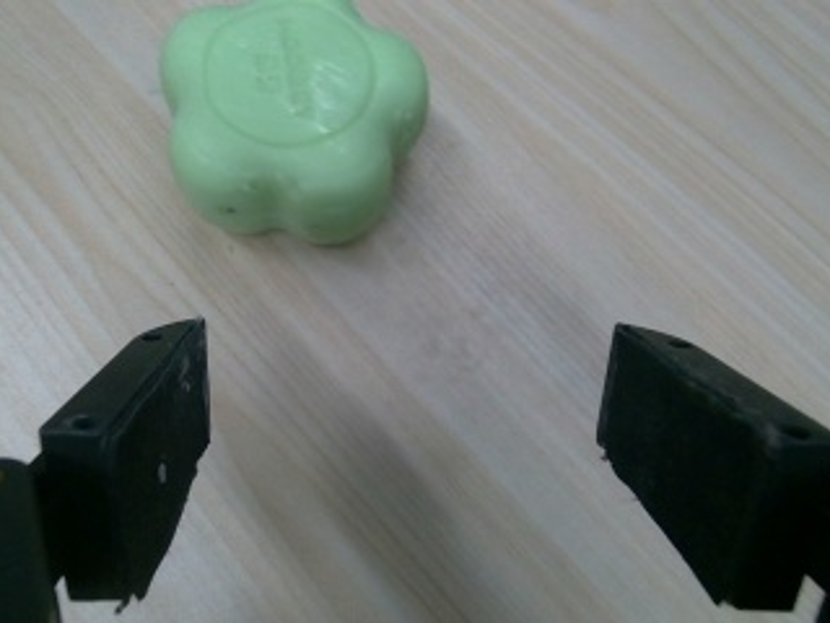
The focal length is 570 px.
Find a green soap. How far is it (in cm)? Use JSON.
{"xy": [294, 84], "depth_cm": 12.5}
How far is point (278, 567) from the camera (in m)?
0.135
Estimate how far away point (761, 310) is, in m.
0.158
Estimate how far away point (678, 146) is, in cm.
16.8
